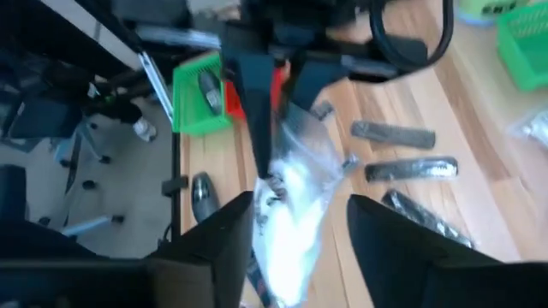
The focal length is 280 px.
Q: Along the approach direction, how far must the gripper still advance to reach the sachet seen at x=294, y=200?
1. 49 millimeters 2. 33 millimeters 3. 112 millimeters 4. 74 millimeters
A: 2. 33 millimeters
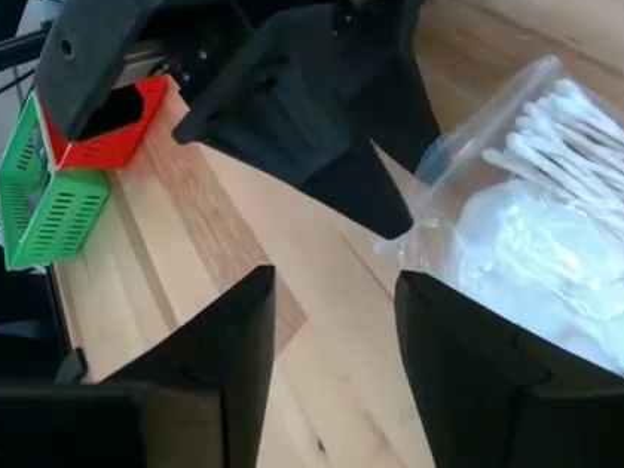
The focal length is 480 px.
Q: Along the approach direction, how far must the gripper still advance to reach the bag seen at x=587, y=232?
1. 92 millimeters 2. 53 millimeters 3. 160 millimeters 4. 31 millimeters
A: 2. 53 millimeters
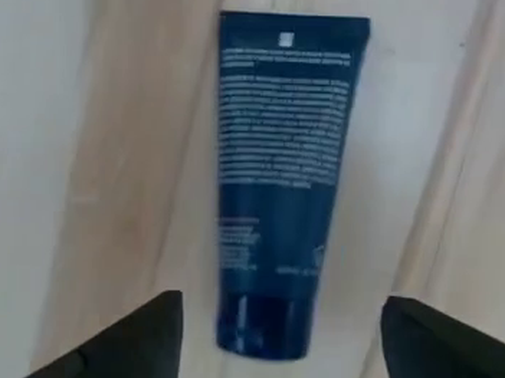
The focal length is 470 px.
Q: Along the approach direction, how far must the gripper still advance to reach the dark blue tube seen at x=272, y=183?
1. 148 millimeters 2. 68 millimeters 3. 32 millimeters
A: 3. 32 millimeters
